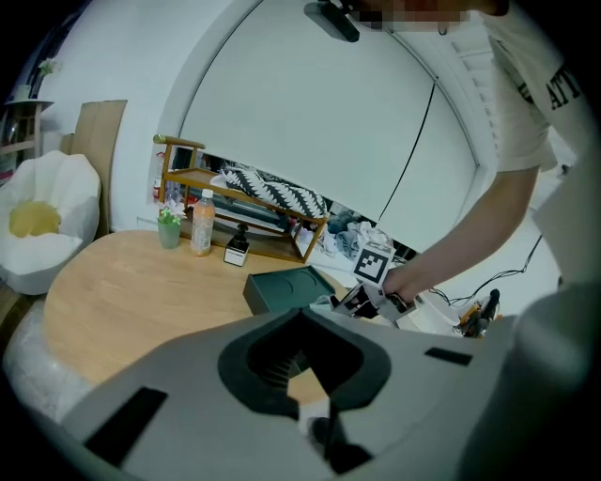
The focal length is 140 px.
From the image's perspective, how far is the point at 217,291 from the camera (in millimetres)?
348

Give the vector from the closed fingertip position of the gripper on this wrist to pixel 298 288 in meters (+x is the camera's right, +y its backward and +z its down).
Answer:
(-0.020, -0.300, 0.090)

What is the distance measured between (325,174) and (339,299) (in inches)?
33.63

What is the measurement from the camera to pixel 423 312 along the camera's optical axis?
3.453 feet

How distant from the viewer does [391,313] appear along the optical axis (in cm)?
23.5

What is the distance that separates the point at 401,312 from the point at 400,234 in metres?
1.59

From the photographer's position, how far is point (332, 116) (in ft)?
2.59

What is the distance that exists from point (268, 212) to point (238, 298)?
2.967 feet

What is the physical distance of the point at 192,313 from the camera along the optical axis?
260 millimetres

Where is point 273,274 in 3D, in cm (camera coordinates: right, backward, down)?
(-8.5, -41.5, 10.2)

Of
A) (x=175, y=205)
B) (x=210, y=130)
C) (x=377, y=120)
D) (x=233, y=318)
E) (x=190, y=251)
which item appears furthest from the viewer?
(x=377, y=120)

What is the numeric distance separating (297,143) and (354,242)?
3.018 ft

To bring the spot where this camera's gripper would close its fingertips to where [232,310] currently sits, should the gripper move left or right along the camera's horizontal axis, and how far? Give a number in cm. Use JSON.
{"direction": "left", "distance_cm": 18.7}

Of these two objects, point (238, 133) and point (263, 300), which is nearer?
point (263, 300)

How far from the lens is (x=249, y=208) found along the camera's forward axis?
1114 mm

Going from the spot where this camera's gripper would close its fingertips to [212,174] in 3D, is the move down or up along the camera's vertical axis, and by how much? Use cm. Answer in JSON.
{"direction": "up", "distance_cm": 39.7}

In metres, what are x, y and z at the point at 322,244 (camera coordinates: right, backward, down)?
(0.156, -1.073, 0.029)

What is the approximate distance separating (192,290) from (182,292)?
28mm

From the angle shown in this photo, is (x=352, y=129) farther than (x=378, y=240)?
No

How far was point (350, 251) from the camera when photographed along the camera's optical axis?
1207 mm

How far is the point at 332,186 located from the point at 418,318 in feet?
4.95

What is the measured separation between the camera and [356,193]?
110.8cm

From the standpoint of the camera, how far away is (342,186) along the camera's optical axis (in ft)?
3.46

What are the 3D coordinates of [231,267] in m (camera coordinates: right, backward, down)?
(-0.244, -0.456, 0.091)

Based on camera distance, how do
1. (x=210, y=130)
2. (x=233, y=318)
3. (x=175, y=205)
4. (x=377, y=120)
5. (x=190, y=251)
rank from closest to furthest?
(x=233, y=318) → (x=175, y=205) → (x=190, y=251) → (x=210, y=130) → (x=377, y=120)

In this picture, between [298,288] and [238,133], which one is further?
[238,133]

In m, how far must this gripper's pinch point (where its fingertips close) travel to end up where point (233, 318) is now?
0.30
